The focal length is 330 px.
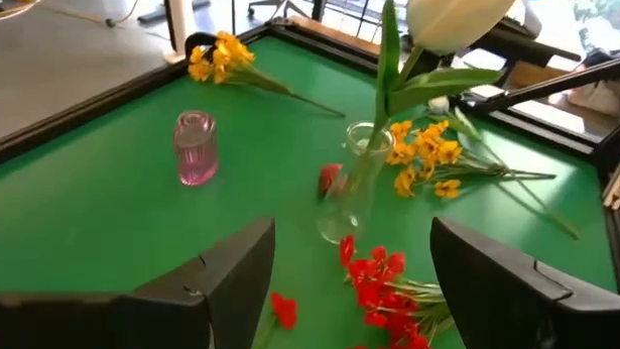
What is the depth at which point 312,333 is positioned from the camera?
31.5 centimetres

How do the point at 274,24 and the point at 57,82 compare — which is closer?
the point at 274,24

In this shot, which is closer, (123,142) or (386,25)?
(386,25)

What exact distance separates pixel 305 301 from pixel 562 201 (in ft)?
1.467

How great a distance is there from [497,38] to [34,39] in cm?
292.3

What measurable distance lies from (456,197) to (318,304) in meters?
0.270

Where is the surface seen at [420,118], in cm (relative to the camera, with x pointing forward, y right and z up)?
(61.6, 21.0, 10.6)

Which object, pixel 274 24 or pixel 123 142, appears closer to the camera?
pixel 123 142

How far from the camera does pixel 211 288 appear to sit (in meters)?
0.061

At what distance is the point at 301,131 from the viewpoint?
21.12 inches

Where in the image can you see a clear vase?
(353,183)

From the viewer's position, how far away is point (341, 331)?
0.320 metres

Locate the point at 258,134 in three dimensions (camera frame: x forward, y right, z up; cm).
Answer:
(51.7, -8.1, 6.3)

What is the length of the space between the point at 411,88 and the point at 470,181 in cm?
38.2

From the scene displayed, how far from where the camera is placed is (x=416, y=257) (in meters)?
0.392

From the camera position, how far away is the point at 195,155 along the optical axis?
0.397 metres

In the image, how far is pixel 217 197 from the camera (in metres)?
0.417

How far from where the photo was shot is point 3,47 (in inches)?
86.24
